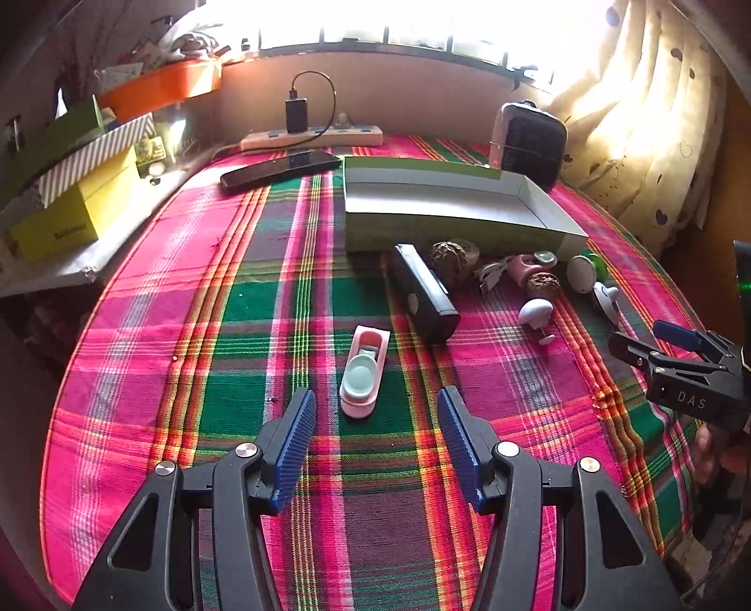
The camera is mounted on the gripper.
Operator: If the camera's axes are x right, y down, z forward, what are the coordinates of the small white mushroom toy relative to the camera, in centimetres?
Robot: (10.8, -0.3, 17.0)
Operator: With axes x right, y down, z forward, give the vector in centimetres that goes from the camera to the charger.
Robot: (-13.8, -35.9, 40.2)
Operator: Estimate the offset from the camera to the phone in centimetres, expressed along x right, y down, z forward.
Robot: (-11.9, -19.1, 32.1)
